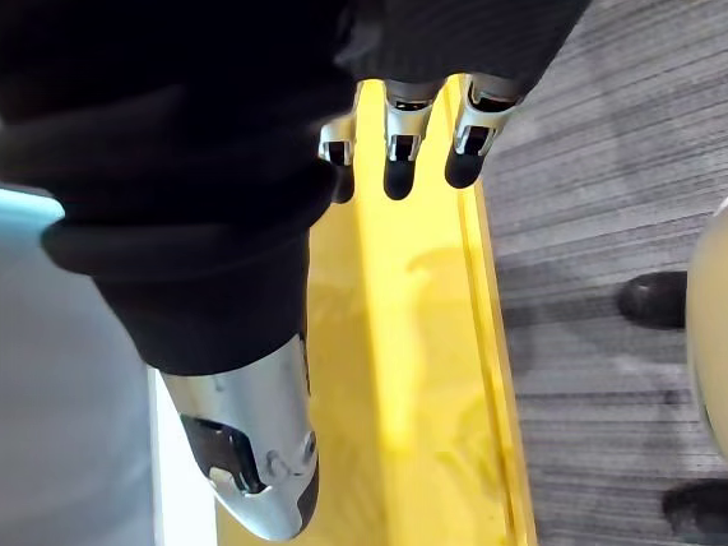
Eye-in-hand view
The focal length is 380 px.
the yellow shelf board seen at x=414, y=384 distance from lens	18.2 inches
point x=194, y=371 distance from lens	2.4 inches
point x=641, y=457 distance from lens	20.7 inches
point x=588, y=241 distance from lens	22.9 inches
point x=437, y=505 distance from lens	17.2 inches
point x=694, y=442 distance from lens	19.9 inches
